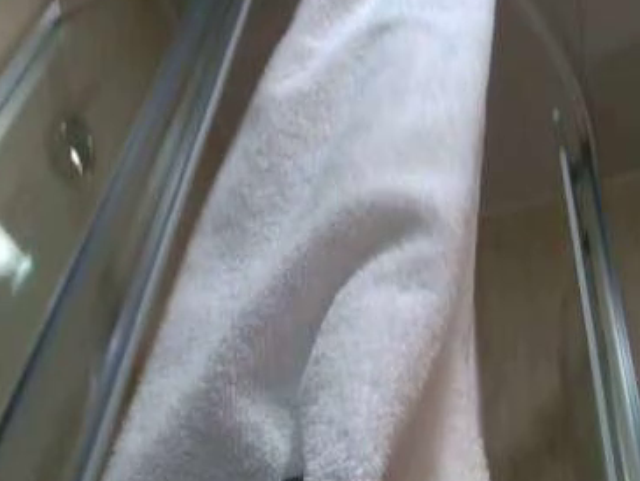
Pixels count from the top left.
Of the surface at (x=109, y=127) and the surface at (x=100, y=308), the camera is closer to the surface at (x=100, y=308).
The range from the camera to the surface at (x=533, y=165) is 1493 mm.
From the lens, the surface at (x=72, y=20) is about 1030 mm away.
